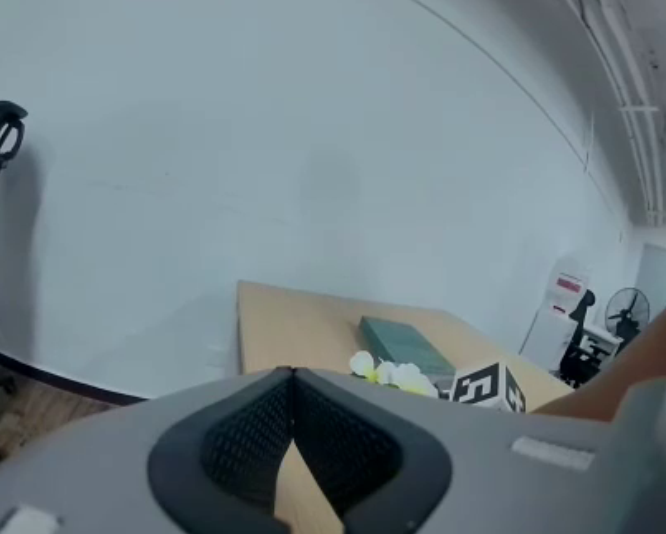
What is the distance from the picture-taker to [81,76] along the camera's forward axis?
1.391 feet

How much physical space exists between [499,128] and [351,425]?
158.4cm

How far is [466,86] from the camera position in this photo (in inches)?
38.79

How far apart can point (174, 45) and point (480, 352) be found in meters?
1.430

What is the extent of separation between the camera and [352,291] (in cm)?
102.5

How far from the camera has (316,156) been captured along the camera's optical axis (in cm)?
81.8

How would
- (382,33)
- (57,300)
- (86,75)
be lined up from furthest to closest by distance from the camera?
(382,33), (57,300), (86,75)

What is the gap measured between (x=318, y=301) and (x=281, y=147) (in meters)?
0.533

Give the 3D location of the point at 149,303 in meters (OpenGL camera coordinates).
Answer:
(-0.641, -0.139, -0.734)

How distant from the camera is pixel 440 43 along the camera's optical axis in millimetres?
877

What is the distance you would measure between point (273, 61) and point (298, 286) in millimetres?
808

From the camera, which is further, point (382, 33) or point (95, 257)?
point (382, 33)

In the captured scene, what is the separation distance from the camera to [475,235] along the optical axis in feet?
4.012

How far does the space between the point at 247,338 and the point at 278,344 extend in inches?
2.62

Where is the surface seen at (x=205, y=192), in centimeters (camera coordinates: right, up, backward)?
(-40.5, 24.1, -71.3)

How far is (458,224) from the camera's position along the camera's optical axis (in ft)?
3.794

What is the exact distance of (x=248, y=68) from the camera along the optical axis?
2.119ft

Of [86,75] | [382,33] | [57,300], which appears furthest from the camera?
[382,33]

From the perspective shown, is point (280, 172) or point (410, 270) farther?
point (410, 270)

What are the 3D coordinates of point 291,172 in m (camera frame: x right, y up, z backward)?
(-0.134, 0.321, -0.803)

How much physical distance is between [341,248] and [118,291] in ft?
2.752

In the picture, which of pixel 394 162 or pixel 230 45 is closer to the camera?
pixel 230 45

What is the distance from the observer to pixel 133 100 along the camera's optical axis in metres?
0.531
